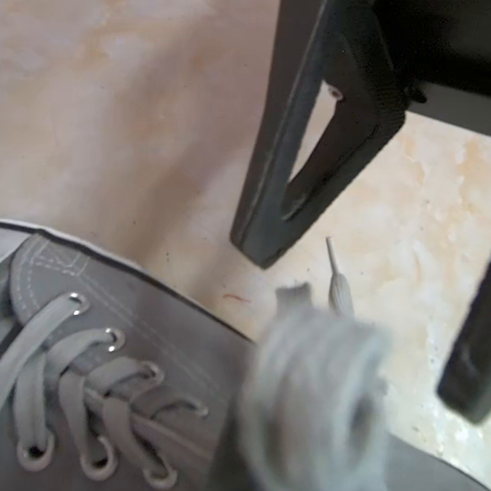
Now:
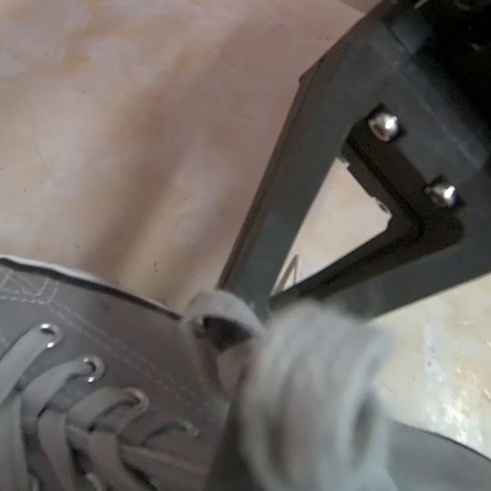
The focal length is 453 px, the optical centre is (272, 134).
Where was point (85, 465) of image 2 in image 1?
[98, 428]
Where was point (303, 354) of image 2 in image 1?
moved
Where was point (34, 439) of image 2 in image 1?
[54, 396]
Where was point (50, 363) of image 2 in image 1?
[75, 328]
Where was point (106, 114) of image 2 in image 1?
[123, 109]
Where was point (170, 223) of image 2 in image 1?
[183, 215]
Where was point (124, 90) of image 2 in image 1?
[141, 87]
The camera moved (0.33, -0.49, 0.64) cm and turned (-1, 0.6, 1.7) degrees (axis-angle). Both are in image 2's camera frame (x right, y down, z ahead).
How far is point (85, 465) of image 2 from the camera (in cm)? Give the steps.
Match in image 1: (98, 428)
Lens distortion: small, but non-square pixels can throw off triangulation
Estimated depth ≈ 10.7 cm
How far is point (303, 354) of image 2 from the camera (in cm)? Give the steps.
Match in image 1: it moved, so can't triangulate
Estimated depth ≈ 8.5 cm
